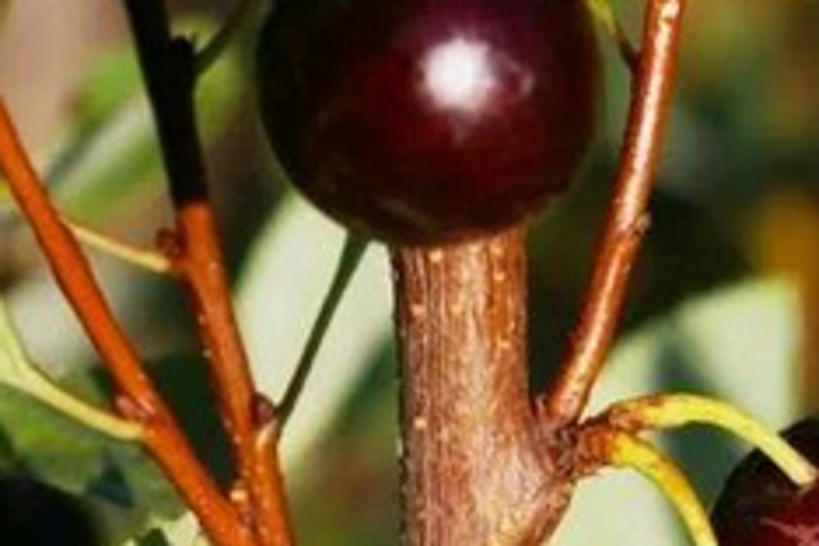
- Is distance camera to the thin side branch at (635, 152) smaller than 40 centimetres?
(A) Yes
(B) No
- A
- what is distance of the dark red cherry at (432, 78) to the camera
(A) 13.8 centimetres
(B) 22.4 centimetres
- B
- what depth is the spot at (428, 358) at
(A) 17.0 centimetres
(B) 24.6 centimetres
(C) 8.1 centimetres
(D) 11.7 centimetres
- B
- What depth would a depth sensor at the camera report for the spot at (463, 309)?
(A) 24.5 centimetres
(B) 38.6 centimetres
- A
